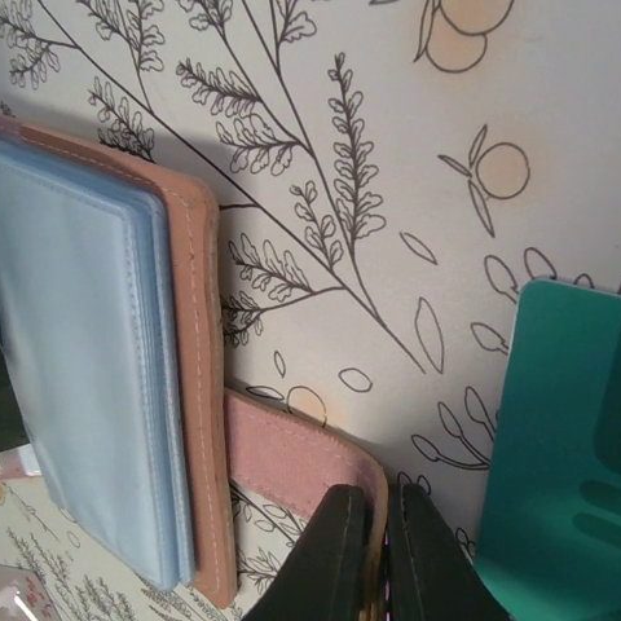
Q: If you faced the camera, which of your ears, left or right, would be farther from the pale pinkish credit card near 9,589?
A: Left.
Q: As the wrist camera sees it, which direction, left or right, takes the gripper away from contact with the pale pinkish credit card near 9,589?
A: Right.
